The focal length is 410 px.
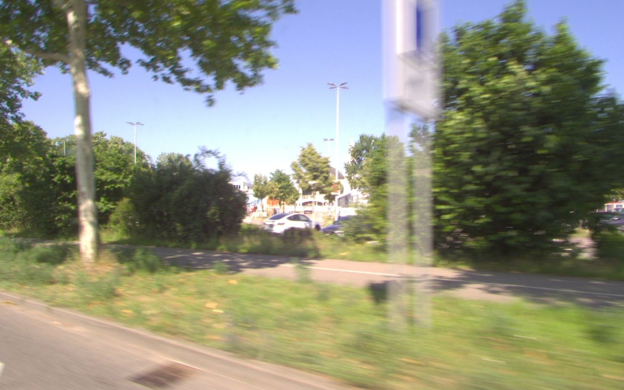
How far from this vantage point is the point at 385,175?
13090 mm

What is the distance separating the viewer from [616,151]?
9.22 m

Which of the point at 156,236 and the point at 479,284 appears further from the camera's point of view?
the point at 156,236

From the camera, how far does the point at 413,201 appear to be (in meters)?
11.9

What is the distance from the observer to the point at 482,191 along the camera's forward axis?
1041 centimetres

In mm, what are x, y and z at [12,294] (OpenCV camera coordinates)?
(-5058, 1611, 6901)

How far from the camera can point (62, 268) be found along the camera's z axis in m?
9.51

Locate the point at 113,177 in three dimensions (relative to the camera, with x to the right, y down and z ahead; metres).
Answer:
(-11.15, -0.94, 23.17)

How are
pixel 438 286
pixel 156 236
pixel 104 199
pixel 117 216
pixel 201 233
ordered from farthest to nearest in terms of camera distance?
pixel 104 199
pixel 117 216
pixel 156 236
pixel 201 233
pixel 438 286

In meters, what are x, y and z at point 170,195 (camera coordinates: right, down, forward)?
(-6.65, 0.05, 19.29)

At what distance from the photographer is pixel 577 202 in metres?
10.1

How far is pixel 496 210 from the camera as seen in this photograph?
964 centimetres

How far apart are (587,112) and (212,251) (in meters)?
12.2

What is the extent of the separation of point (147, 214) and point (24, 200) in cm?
1409

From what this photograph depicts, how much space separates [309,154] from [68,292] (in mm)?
18604

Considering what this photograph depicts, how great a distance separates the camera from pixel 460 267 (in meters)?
10.3

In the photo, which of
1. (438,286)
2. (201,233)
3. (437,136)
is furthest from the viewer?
(201,233)

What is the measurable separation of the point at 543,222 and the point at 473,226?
156 centimetres

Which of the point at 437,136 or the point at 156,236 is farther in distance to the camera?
the point at 156,236

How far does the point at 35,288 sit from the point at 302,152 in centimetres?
1852

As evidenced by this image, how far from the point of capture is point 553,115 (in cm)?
977

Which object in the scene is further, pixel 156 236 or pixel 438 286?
pixel 156 236

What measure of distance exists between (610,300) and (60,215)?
84.5 feet
